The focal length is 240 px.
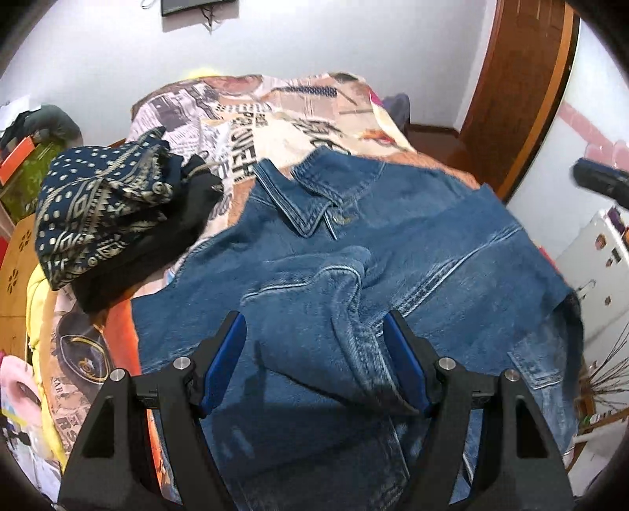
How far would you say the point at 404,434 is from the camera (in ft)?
0.387

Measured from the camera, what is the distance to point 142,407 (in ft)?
0.181

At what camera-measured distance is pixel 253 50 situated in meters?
0.936

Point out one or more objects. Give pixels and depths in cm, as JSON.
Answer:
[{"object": "denim jacket", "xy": [393, 252], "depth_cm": 20.5}, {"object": "bed", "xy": [298, 106], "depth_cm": 55.8}]

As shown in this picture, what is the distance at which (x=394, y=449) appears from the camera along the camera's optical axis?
111mm

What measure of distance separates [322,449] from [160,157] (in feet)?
1.027

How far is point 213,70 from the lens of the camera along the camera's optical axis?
0.953 m

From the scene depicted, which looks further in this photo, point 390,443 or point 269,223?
point 269,223

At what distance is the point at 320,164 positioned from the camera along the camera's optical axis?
0.269 meters

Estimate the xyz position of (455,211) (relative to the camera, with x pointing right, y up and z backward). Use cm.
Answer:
(16.3, 4.9, -24.4)

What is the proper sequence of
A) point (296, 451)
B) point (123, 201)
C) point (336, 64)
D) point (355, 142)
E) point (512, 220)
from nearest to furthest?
point (296, 451)
point (123, 201)
point (512, 220)
point (355, 142)
point (336, 64)

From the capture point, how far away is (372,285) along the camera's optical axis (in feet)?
0.591

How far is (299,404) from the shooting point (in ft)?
0.445

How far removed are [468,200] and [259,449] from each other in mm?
336

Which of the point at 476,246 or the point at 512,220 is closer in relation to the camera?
the point at 476,246

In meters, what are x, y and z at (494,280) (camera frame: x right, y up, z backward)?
(0.154, -0.023, -0.166)

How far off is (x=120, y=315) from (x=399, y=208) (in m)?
0.379

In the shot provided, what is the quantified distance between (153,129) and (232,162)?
14.3cm
